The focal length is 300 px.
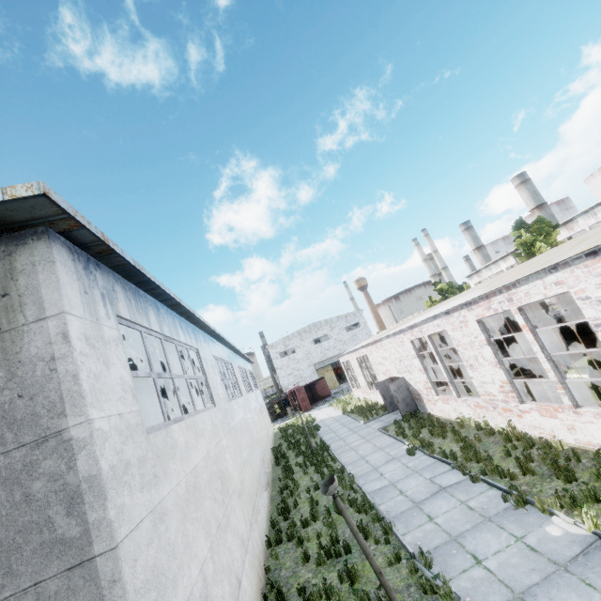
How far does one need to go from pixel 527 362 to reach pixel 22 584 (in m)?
23.8

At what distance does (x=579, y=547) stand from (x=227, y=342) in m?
14.8

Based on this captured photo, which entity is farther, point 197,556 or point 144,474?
point 197,556

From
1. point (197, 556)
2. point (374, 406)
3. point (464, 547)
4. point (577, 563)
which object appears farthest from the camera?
point (374, 406)

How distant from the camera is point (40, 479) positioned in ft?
10.9

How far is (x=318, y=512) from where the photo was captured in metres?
10.9

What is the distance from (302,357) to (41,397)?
5039 cm

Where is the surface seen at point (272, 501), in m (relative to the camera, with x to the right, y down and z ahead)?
(-1.28, 9.27, 13.84)

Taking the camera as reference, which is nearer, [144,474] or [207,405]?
[144,474]

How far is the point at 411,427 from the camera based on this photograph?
15867 mm

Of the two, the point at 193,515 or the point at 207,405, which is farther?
the point at 207,405

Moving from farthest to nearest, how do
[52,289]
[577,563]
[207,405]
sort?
[207,405] → [577,563] → [52,289]

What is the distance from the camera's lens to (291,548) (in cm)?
945

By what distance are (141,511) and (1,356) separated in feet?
8.46

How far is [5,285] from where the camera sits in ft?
12.6

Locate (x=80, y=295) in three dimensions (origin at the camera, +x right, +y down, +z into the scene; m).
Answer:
(-3.16, -0.07, 4.31)

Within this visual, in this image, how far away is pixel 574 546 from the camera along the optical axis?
18.6ft

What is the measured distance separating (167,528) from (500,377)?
11.3m

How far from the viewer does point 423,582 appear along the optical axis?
597 cm

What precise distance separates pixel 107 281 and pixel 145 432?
106 inches

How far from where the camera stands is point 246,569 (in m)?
7.14

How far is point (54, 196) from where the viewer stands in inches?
148

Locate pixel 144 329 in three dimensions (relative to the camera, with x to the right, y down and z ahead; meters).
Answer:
(-3.34, 0.61, 6.42)
